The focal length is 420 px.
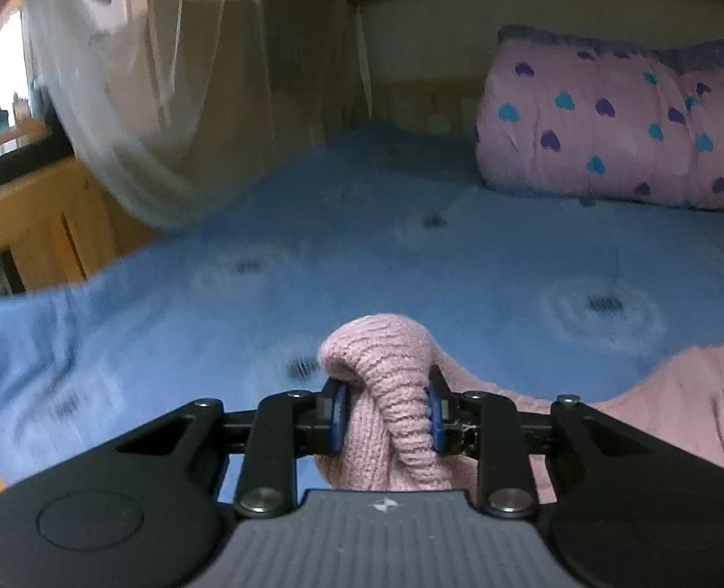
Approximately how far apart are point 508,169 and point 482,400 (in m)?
0.862

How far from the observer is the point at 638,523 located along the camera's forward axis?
46mm

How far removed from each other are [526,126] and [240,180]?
2.230 ft

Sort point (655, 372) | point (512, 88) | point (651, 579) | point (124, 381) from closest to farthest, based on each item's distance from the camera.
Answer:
point (651, 579) < point (655, 372) < point (124, 381) < point (512, 88)

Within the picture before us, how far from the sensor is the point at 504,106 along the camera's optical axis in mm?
786

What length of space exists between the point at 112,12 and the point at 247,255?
572mm

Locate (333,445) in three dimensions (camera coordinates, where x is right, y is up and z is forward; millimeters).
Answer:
(-8, -39, 104)

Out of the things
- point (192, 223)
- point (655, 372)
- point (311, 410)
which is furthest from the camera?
point (192, 223)

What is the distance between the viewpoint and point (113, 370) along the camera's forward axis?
488mm

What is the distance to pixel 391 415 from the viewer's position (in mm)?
122

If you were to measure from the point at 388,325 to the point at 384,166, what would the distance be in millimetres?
1123

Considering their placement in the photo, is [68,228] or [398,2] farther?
[398,2]

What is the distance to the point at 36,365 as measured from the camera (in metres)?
0.460

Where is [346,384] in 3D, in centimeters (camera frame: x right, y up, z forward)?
(-0.5, -2.9, 13.1)

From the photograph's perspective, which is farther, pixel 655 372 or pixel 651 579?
pixel 655 372

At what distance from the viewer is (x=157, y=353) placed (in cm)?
52.2

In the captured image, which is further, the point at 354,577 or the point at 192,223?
the point at 192,223

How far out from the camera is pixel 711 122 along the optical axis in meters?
0.594

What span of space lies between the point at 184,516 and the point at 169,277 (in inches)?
28.66

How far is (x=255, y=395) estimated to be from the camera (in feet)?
1.428

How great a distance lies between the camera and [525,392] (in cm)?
38.5

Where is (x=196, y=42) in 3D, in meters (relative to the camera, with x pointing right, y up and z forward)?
(-0.364, 0.531, 0.734)

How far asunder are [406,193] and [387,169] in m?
0.247
